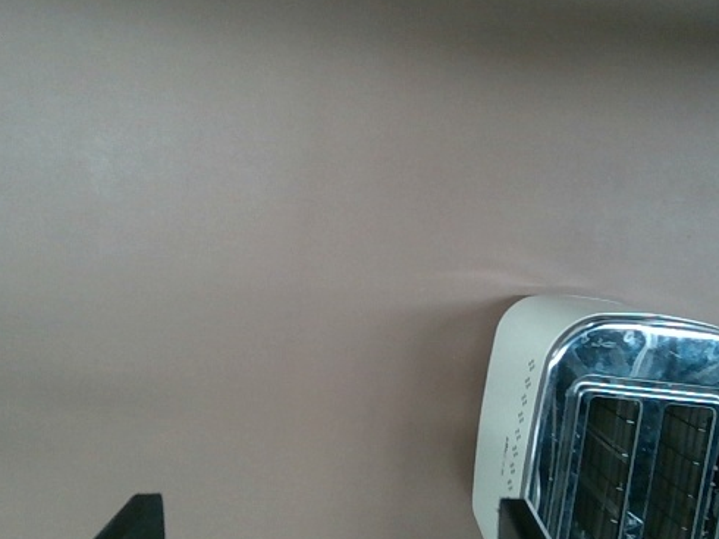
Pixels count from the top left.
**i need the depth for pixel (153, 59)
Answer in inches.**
I'd say 21.5in.

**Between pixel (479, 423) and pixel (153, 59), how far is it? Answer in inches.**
They're about 18.5in apart.

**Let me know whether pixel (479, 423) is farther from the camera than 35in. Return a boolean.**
False

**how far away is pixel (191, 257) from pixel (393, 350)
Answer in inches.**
8.5in

